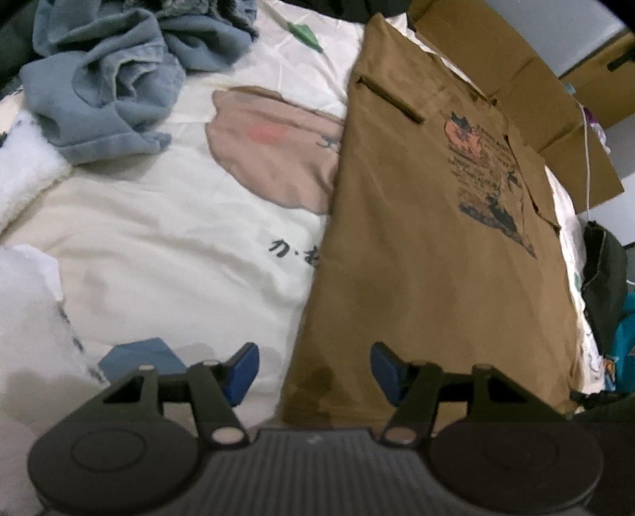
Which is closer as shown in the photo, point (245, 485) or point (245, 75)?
point (245, 485)

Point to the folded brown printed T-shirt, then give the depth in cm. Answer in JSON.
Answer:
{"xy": [429, 238], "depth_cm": 27.0}

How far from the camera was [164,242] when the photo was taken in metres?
0.181

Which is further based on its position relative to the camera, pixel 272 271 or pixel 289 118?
pixel 289 118

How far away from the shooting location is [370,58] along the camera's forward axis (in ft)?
1.076

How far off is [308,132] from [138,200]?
164mm

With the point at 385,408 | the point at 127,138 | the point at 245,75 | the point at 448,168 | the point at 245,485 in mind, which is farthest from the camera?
the point at 448,168

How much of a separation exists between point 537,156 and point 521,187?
224mm

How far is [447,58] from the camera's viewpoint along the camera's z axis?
556 millimetres

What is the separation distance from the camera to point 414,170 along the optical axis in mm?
292

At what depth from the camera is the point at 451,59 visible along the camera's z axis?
1.831 feet

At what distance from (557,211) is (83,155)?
0.804 m

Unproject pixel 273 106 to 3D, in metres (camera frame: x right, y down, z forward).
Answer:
(-0.040, -0.165, 0.247)

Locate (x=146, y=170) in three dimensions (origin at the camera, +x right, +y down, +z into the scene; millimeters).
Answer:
(-126, -80, 184)

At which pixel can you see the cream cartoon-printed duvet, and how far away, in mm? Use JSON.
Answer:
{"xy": [179, 246], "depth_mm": 185}

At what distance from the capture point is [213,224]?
19.9cm

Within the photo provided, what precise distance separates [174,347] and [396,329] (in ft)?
0.553

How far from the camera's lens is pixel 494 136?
42.5cm

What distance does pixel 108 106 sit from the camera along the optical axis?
0.437 feet
